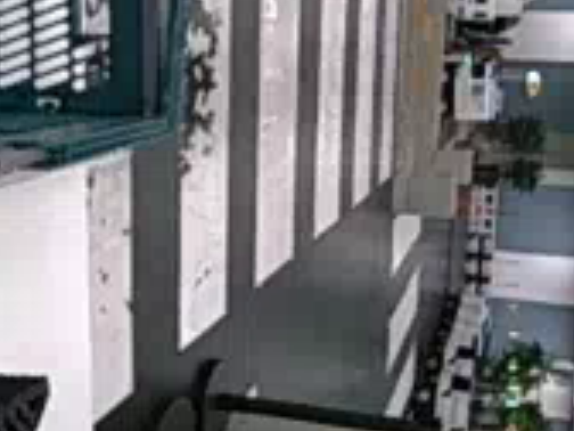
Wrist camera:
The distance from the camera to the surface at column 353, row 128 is four hundred ninety-four centimetres.
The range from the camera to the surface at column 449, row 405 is nine hundred forty-two centimetres.
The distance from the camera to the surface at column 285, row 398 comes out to four hundred two centimetres.
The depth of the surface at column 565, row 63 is one thousand three hundred sixty centimetres.
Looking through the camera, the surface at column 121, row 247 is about two hundred twenty-two centimetres away.
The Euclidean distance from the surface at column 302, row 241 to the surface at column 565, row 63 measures one thousand one hundred thirty-two centimetres.
